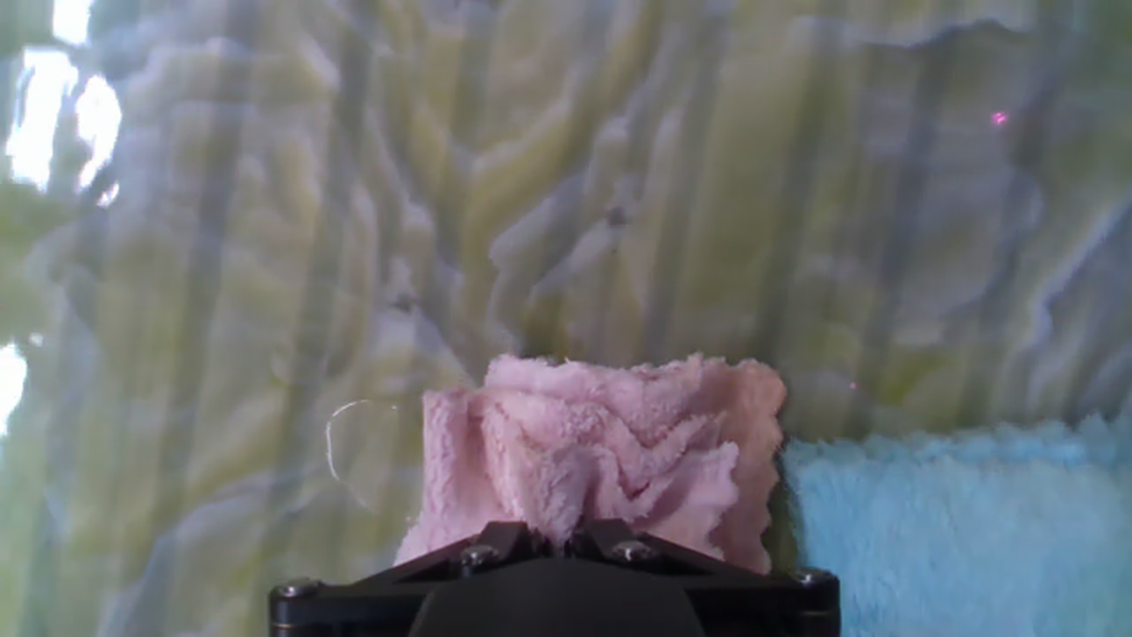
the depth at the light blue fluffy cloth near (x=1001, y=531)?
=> It's 10.9 inches away.
